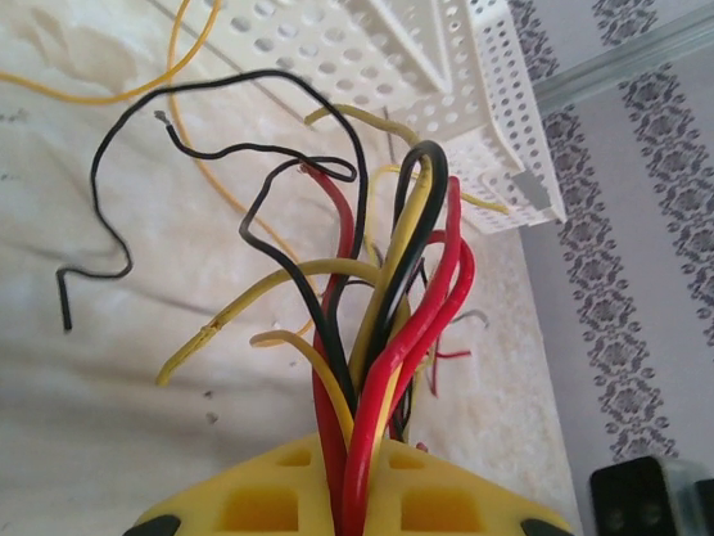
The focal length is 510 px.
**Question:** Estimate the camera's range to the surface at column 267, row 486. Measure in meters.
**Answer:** 0.071

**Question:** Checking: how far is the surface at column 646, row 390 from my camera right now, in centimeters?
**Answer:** 62.4

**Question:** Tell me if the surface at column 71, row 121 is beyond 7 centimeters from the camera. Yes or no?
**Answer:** Yes.

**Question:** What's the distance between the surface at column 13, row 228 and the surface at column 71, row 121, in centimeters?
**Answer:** 4.5

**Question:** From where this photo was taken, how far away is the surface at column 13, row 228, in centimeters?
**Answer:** 14.2

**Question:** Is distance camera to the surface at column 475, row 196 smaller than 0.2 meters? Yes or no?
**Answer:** No.

